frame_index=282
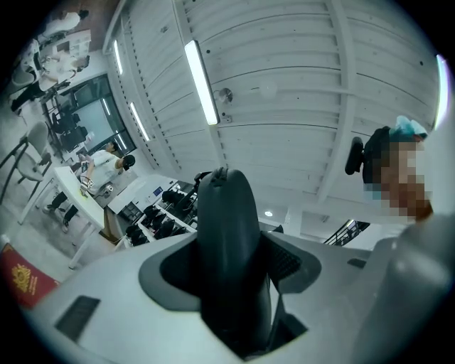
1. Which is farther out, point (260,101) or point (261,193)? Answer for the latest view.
point (261,193)
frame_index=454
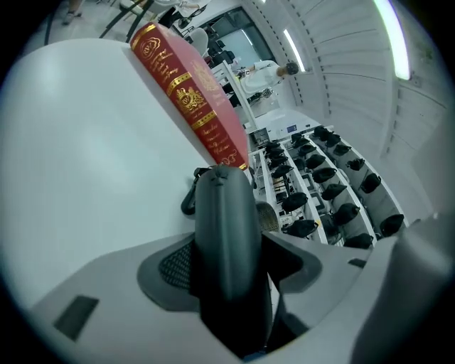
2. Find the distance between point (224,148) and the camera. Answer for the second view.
0.16 meters
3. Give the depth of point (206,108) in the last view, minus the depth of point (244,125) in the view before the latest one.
-1.47 meters
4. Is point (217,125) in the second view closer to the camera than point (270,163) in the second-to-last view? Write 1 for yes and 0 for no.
1
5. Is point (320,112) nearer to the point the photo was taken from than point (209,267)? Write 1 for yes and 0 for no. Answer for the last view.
0
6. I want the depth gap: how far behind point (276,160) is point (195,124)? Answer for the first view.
0.28 meters
